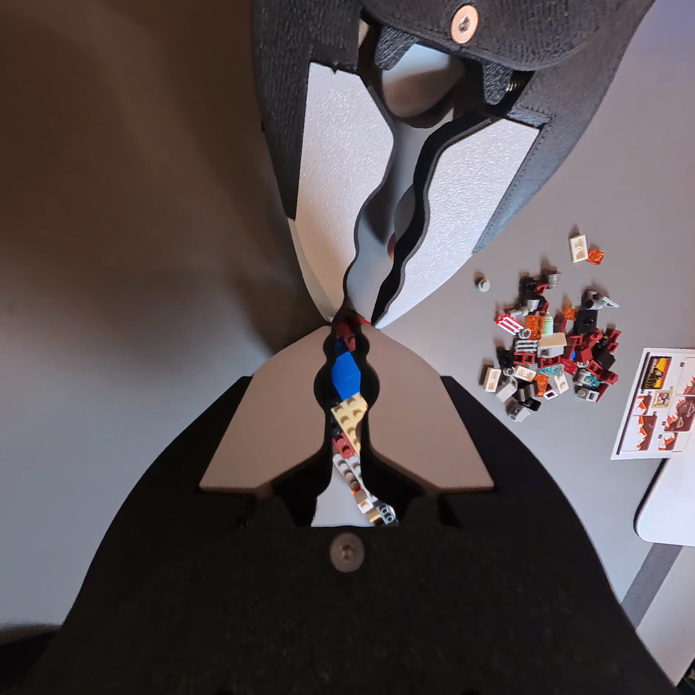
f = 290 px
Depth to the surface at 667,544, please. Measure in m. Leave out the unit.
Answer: 0.295
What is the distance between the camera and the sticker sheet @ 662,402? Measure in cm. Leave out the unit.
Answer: 24.5
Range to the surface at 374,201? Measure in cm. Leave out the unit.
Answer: 15.9
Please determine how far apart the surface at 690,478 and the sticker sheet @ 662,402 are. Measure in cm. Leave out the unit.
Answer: 9.9
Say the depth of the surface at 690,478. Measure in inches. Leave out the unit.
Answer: 10.7
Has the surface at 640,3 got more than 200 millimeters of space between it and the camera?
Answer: No
